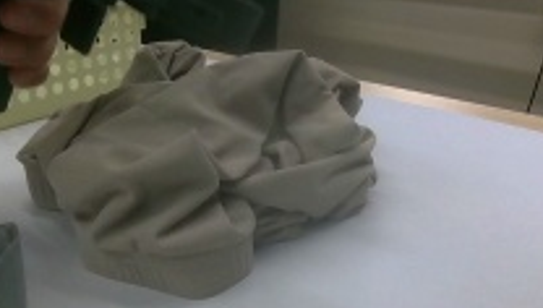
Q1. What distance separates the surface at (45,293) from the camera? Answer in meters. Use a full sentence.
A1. In camera coordinates, the surface at (45,293) has a depth of 0.246m.

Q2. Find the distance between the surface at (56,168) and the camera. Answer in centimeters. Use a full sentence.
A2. Relative to the camera, the surface at (56,168) sits at a depth of 24.0cm.

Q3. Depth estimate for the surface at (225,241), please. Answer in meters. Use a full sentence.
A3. From where the picture was taken, the surface at (225,241) is about 0.237m away.

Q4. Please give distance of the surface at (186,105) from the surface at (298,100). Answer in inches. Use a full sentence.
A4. distance from the surface at (186,105) to the surface at (298,100) is roughly 2.5in

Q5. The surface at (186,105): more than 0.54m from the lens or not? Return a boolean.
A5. false

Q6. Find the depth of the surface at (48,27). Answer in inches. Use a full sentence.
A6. The surface at (48,27) sits 10.2in from the camera.

